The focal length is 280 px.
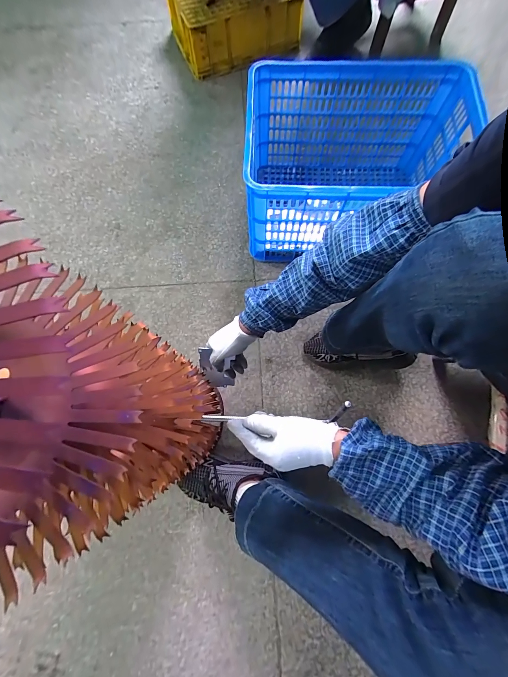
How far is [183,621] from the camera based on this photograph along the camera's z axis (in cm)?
54.2

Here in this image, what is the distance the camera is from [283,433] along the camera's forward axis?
35.1 centimetres

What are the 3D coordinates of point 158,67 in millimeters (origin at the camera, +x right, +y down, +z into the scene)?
(-343, -975, 997)

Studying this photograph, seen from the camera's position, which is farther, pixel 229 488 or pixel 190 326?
pixel 190 326

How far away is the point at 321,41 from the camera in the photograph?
1.001 m

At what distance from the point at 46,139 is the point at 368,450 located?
4.153ft

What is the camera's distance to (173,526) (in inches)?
23.18

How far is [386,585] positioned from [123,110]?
1.332m

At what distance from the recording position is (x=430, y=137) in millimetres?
723

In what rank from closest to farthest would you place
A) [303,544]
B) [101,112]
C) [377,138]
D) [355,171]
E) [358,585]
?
[358,585], [303,544], [377,138], [355,171], [101,112]

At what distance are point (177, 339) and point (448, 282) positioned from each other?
1.977ft

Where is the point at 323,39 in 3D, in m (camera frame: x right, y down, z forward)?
(0.249, -1.071, 0.995)

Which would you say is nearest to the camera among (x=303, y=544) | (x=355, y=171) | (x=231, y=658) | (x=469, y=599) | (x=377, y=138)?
(x=469, y=599)

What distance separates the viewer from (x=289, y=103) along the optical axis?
0.678 m

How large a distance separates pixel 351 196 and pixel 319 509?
0.547 meters

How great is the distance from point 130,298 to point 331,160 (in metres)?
0.699

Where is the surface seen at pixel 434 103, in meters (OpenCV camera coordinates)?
(0.433, -0.562, 0.665)

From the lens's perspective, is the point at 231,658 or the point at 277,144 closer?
the point at 231,658

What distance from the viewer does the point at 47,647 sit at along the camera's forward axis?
1.769 ft

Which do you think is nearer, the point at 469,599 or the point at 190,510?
the point at 469,599

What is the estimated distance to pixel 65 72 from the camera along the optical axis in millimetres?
962

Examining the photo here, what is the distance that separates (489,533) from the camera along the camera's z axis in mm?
235

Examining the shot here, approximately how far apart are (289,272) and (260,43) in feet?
3.530
